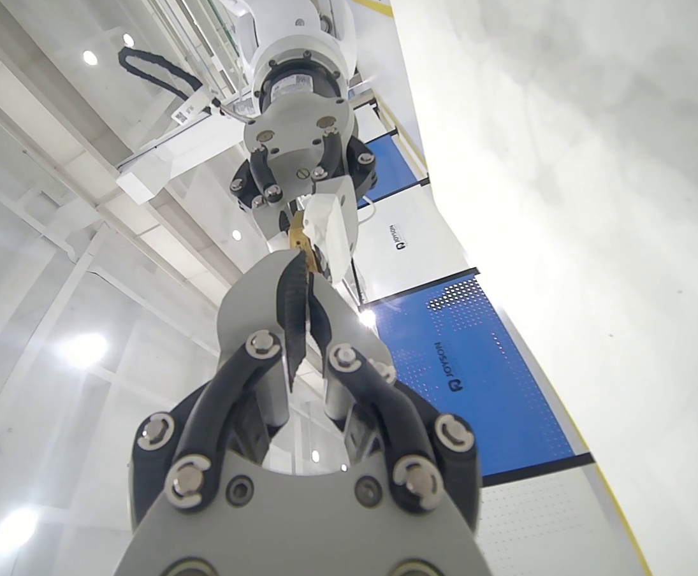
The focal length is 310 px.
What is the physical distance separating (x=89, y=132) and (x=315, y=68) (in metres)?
4.334

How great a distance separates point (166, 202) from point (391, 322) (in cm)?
319.3

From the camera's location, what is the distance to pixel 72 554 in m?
1.866

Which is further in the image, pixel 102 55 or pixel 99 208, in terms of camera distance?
pixel 102 55

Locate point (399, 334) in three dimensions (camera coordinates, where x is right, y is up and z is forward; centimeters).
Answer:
(42.0, -38.9, 261.9)

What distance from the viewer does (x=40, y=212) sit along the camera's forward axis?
7.579 feet

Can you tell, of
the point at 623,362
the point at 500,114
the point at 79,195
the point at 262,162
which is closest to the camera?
the point at 262,162

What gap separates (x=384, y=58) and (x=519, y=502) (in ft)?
14.213

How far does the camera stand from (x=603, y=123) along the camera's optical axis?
0.191 meters

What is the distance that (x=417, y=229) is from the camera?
3270mm

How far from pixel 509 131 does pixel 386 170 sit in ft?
13.154

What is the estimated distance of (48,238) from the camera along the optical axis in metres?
2.270

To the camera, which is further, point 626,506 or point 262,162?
point 626,506

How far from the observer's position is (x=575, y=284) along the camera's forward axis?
0.971 feet

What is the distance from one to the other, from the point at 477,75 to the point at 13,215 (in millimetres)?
3386

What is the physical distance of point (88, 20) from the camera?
303.0cm

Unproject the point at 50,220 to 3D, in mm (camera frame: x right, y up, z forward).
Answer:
(-2733, 619, 2378)

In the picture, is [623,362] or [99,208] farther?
[99,208]

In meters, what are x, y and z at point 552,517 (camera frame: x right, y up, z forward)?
(1.086, -1.218, 1.670)

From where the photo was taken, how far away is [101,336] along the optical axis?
252.8 centimetres

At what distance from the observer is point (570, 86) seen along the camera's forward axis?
0.204 m

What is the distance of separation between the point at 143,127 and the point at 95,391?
11.718 ft

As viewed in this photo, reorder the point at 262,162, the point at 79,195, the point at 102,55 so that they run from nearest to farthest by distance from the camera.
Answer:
the point at 262,162, the point at 79,195, the point at 102,55
